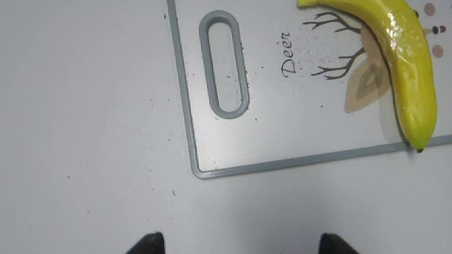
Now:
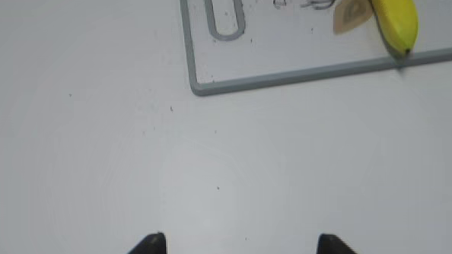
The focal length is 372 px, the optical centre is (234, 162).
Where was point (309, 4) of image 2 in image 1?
[320, 71]
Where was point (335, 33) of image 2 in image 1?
[347, 110]
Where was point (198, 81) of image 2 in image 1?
[201, 168]
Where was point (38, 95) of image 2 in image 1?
[36, 179]
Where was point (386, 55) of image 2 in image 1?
[398, 140]
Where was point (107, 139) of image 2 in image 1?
[113, 230]
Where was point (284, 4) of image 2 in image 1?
[293, 70]
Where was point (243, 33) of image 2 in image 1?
[247, 109]
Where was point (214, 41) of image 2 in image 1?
[216, 118]
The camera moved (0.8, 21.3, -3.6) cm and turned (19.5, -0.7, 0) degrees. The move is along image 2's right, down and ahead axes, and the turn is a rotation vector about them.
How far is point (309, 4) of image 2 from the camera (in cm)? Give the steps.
Same point in image 1: (320, 71)
Lens distortion: small
Corrected for the turn = (320, 71) rotated by (-19.5, 0.7, 0) degrees = (323, 199)
Disparity in y = 199 - 4 = 195 px
Pixels from centre = 199 - 162 = 37 px
Depth = (focal length · move down - pixels from centre · move ahead) / disparity = (372 · 21.3 - 37 · (-3.6)) / 195 = (7923.6 - (-133.2)) / 195 = 8056.8 / 195 = 41.3 cm
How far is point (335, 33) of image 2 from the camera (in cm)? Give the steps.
Same point in image 1: (347, 110)
Lens distortion: small
Corrected for the turn = (347, 110) rotated by (-19.5, 0.7, 0) degrees = (353, 238)
Disparity in y = 238 - 33 = 205 px
Pixels from centre = 238 - 162 = 76 px
Depth = (focal length · move down - pixels from centre · move ahead) / disparity = (372 · 21.3 - 76 · (-3.6)) / 205 = (7923.6 - (-273.6)) / 205 = 8197.2 / 205 = 40.0 cm
